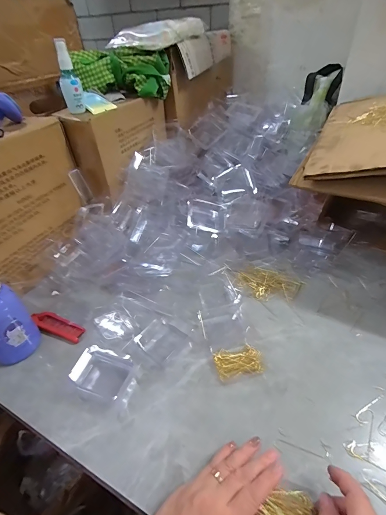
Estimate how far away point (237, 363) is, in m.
0.425
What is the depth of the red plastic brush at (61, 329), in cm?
50.0
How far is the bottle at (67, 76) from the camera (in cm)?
54.6
